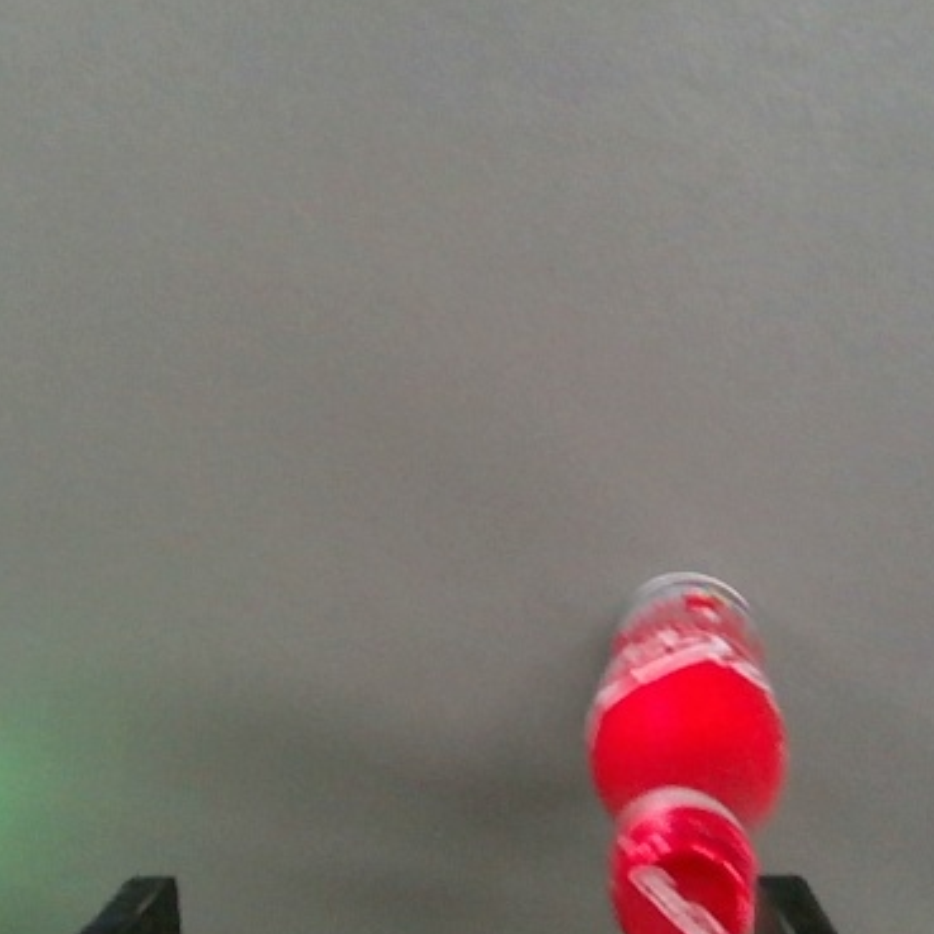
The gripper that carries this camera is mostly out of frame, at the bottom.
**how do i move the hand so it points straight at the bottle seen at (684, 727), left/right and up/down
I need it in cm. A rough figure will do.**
Needs 5 cm right and 1 cm up to point at the bottle seen at (684, 727).

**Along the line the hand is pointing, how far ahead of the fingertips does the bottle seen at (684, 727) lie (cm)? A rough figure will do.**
Around 7 cm to go.

